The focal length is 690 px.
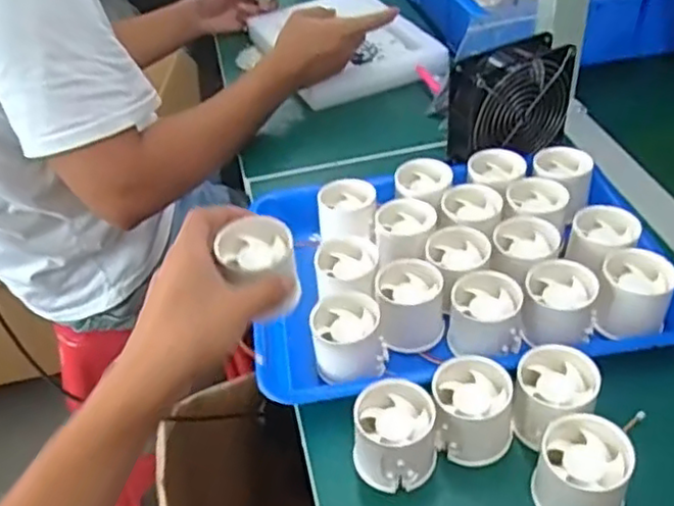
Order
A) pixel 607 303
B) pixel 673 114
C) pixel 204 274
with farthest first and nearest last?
pixel 673 114
pixel 607 303
pixel 204 274

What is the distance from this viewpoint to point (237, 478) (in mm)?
1142

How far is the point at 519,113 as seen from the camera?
66.6 centimetres

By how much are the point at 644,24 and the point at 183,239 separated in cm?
66.8

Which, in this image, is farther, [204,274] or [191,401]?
[191,401]

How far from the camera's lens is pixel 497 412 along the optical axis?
1.467ft

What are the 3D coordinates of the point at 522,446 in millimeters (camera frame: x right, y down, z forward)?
(125, 131, 465)

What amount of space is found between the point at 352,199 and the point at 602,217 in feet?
0.70

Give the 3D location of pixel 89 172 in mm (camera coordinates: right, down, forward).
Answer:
(-247, -80, 686)

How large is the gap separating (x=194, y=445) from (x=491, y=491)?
0.78m

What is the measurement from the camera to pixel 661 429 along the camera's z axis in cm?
46.3

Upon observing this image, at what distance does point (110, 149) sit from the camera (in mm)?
677

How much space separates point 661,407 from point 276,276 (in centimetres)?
28.0

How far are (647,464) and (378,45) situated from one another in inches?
25.44

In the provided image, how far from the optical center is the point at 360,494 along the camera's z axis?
1.479ft

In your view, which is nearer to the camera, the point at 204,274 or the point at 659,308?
the point at 204,274

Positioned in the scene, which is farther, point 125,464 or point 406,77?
point 406,77

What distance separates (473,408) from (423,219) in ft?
0.64

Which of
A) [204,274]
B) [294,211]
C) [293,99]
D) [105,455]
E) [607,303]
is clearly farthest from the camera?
[293,99]

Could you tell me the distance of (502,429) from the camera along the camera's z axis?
0.46 meters

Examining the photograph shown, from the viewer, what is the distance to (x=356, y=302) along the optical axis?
517 millimetres

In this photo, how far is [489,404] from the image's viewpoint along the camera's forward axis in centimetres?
45.1

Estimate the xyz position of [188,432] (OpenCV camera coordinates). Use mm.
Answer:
(-244, 294, 1130)
